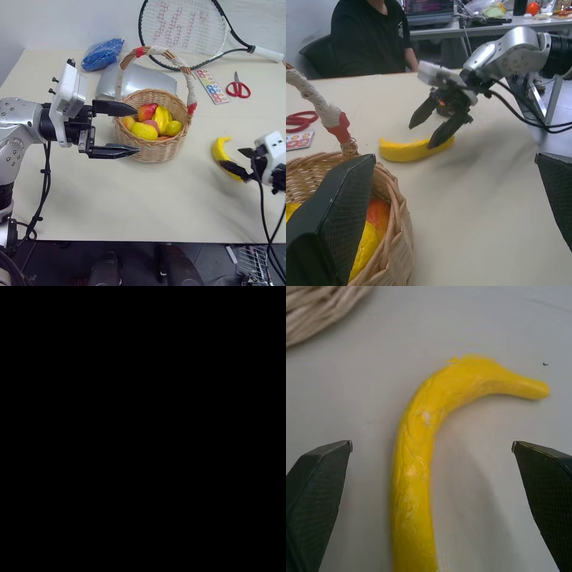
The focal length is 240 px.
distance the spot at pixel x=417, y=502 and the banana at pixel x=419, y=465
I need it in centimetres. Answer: 1.6
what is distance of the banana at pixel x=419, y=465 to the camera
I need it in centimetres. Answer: 10.7
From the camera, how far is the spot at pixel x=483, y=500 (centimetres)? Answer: 12.6
